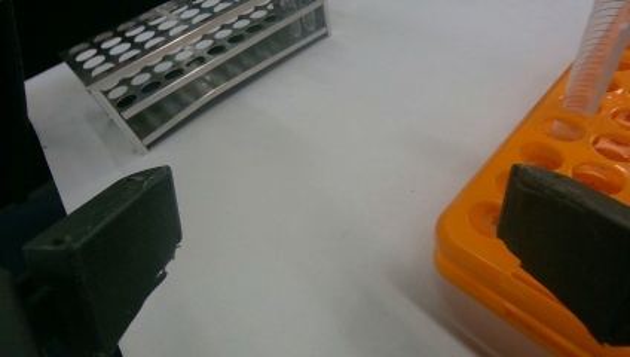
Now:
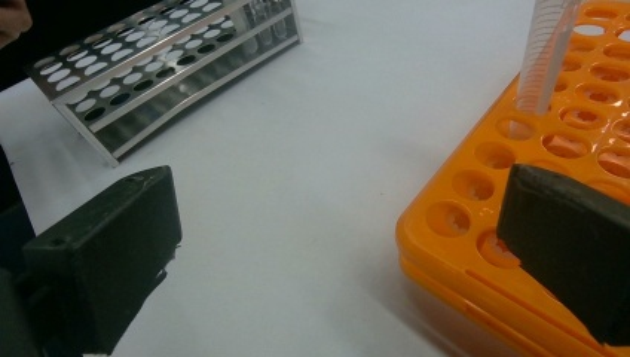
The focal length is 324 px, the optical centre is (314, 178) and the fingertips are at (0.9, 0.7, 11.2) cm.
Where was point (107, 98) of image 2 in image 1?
[138, 86]
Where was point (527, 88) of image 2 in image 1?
[576, 87]
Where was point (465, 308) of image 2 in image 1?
[505, 311]
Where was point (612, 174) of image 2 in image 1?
out of view
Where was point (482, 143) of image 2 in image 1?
[526, 143]
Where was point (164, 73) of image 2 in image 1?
[193, 63]
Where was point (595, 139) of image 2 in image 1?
out of view
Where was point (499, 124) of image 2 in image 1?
[545, 123]
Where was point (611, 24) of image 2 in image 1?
out of view
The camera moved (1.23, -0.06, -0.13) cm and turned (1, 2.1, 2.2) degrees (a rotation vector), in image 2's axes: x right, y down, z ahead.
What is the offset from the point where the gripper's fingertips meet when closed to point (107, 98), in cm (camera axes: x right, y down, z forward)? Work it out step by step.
Same point in image 1: (138, 86)
Lens distortion: small
Without the rotation = (138, 86) rotated by (-1, -2.1, -2.2) degrees = (120, 97)
Shift in x = 120 − 107 = 13 px
Pixels from centre = 120 − 314 = -194 px
Depth = (focal length × move right − pixels from centre × move ahead) ÷ shift = (324 × 1.23 − (-194) × (-0.13)) ÷ 13 = (398.52 − 25.22) ÷ 13 = 373.3 ÷ 13 = 28.7 cm
Right of the camera ≈ -18.5 cm
Down from the camera ≈ -7.1 cm
From the fingertips = (right, down, depth) − fingertips = (-18.5, -7.1, 28.7) − (0.9, 0.7, 11.2) = (-19.4, -7.8, 17.5) cm
Is that point where the fingertips would close? no
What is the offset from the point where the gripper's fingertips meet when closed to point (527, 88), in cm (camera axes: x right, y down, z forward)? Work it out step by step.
Same point in image 1: (576, 87)
Lens distortion: small
Without the rotation = (576, 87) rotated by (-1, -2.1, -2.2) degrees = (552, 86)
Shift in x = 552 − 527 = 25 px
Pixels from centre = 552 − 314 = 238 px
Depth = (focal length × move right − pixels from centre × move ahead) ÷ shift = (324 × 1.23 − 238 × (-0.13)) ÷ 25 = (398.52 − (-30.94)) ÷ 25 = 429.46 ÷ 25 = 17.2 cm
Right of the camera = (x − centre x) × depth ÷ focal length = (527 − 314) × 17.2 ÷ 324 = 11.3 cm
Down from the camera = (y − centre y) × depth ÷ focal length = (88 − 178) × 17.2 ÷ 324 = -4.8 cm
From the fingertips = (right, down, depth) − fingertips = (11.3, -4.8, 17.2) − (0.9, 0.7, 11.2) = (10.4, -5.5, 6.0) cm
Is that point where the fingertips would close? no
